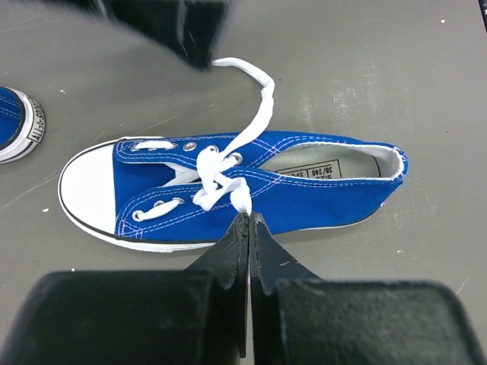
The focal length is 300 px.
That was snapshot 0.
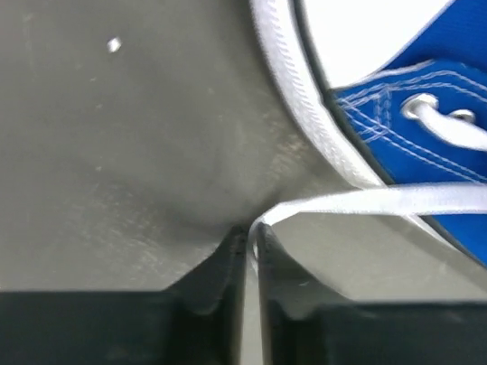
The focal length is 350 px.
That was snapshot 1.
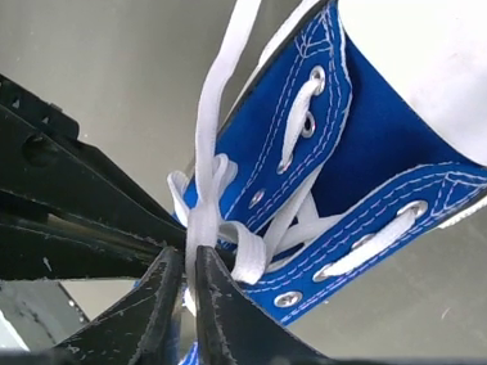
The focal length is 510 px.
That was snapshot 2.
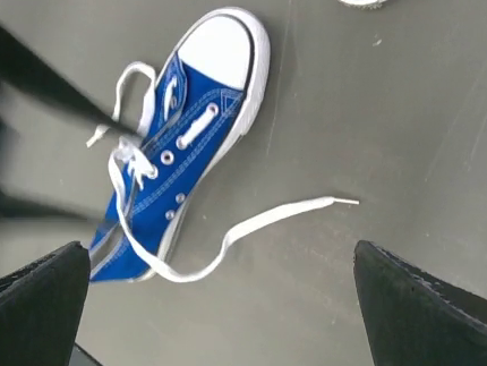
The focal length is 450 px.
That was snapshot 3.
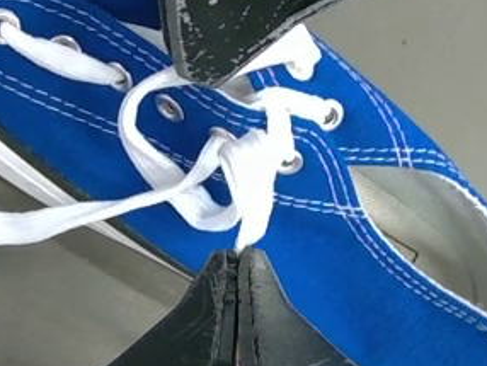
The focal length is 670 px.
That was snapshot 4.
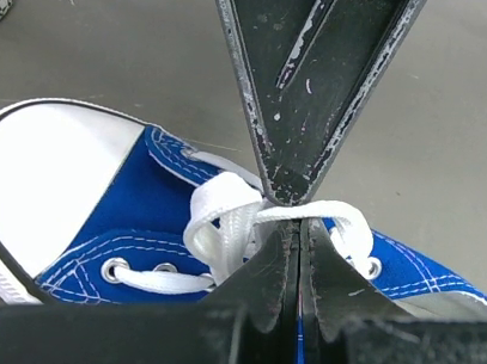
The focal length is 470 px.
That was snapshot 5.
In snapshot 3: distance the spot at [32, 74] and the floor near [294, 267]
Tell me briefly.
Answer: It comes to 24.0 centimeters.
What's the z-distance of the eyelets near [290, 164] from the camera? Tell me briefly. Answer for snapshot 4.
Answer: 17.9 centimeters or so.
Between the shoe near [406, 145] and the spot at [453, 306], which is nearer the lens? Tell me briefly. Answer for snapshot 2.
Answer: The shoe near [406, 145].
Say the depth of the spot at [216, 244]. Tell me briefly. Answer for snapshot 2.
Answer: Approximately 16.1 centimeters.
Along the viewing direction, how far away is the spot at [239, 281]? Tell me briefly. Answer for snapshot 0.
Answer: Approximately 7.0 centimeters.
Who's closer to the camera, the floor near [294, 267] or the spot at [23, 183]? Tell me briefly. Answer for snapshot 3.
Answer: The floor near [294, 267], by the look of it.
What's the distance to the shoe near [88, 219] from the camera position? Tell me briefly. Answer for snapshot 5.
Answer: 17.2 centimeters from the camera.
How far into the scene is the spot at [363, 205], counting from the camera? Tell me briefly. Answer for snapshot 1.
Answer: Approximately 14.6 centimeters.
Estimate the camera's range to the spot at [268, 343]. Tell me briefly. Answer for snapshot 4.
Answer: Estimated at 9.2 centimeters.
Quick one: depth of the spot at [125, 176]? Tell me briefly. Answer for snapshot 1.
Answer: It's 13.7 centimeters away.
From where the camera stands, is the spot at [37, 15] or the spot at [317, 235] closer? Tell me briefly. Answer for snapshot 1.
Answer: The spot at [37, 15], it seems.
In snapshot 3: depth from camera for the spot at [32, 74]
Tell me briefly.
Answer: It's roughly 19.7 centimeters from the lens.
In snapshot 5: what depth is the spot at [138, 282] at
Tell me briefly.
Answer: It's about 16.8 centimeters away.
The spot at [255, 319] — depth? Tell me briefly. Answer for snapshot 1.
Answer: 16.9 centimeters or so.
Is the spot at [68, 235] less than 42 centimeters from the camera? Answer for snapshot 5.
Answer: yes
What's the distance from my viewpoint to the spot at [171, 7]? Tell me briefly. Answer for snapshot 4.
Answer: About 13.0 centimeters.
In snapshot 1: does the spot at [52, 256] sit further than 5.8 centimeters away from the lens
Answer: yes
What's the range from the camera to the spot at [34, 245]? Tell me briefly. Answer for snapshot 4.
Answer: It's 20.6 centimeters away.
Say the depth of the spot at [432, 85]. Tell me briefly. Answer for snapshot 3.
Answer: 31.4 centimeters, roughly.
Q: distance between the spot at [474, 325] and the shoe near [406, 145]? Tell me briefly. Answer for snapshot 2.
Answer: That's roughly 9.5 centimeters.
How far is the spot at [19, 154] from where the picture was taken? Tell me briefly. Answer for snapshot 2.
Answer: The spot at [19, 154] sits about 12.5 centimeters away.
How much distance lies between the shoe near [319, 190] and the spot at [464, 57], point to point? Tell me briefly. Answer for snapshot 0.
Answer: Just about 17.3 centimeters.
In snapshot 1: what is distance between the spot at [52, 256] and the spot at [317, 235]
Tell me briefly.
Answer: They're about 11.2 centimeters apart.
